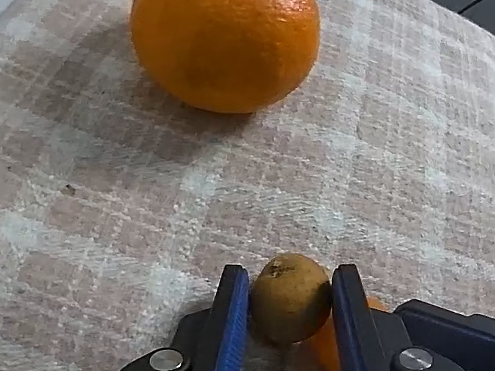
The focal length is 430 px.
- What's smaller in real life, the small orange at pixel (x=222, y=18) or the small brown round fruit at pixel (x=289, y=301)?
A: the small orange
B: the small brown round fruit
- B
- What 3D move in camera directions (left/right, up/down, forward/back) takes the small orange at pixel (x=222, y=18) to the position of the small brown round fruit at pixel (x=289, y=301)?
A: right by 2 cm, then up by 9 cm, then back by 1 cm
B: left by 2 cm, then up by 9 cm, then back by 1 cm
C: left by 2 cm, then down by 9 cm, then back by 1 cm
D: right by 2 cm, then down by 9 cm, then back by 1 cm
- D
